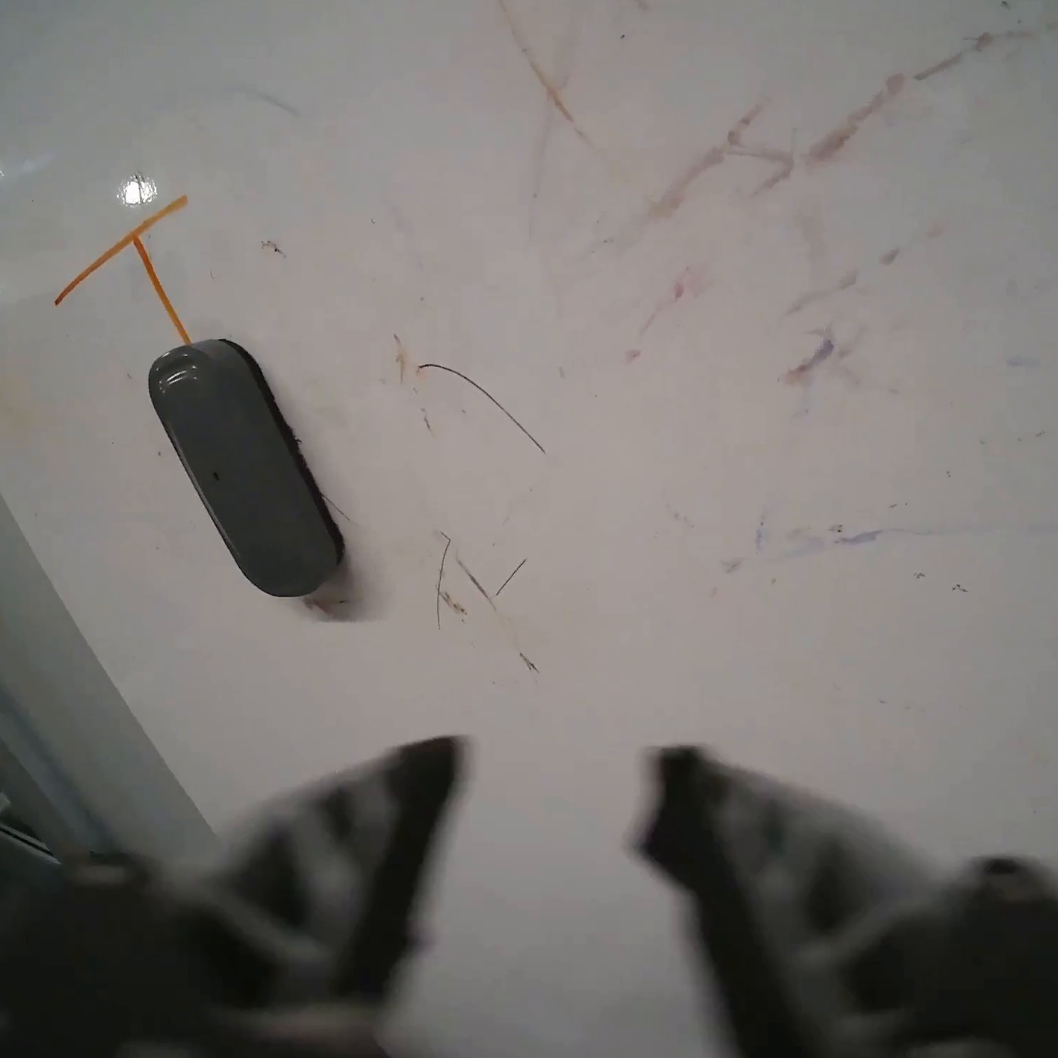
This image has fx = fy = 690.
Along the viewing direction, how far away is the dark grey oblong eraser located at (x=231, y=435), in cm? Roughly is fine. 29 centimetres
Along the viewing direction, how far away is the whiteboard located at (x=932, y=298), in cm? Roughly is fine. 19 centimetres
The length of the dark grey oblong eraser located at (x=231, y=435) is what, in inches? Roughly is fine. 5 inches
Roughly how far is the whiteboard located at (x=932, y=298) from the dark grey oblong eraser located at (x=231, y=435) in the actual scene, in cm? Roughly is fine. 27 centimetres
